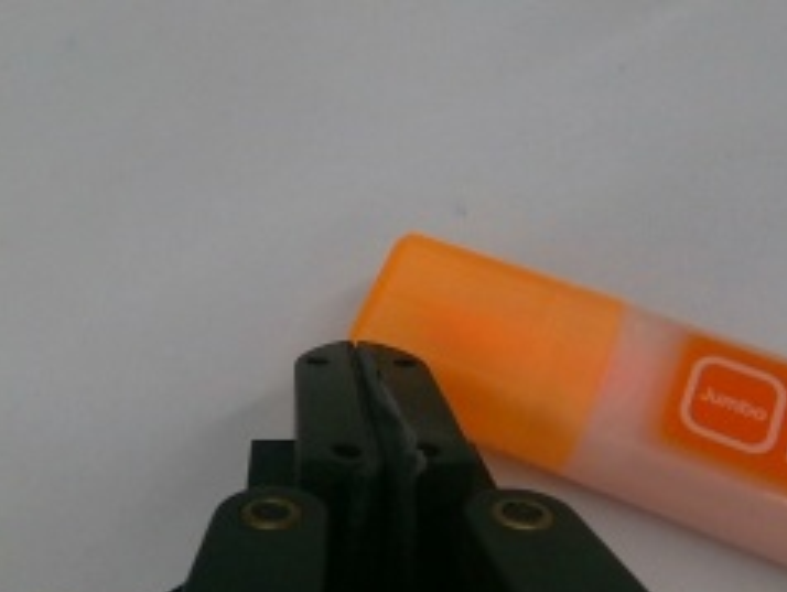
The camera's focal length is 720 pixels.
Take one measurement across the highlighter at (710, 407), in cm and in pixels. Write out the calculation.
Actual size ~ 2.8 cm
Edges: (668, 515), (734, 346)
Apparent size = sqrt((734 - 668)**2 + (515 - 346)**2) = 181 px
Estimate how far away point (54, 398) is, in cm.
13.7
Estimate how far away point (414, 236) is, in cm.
11.0
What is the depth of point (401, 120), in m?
0.152
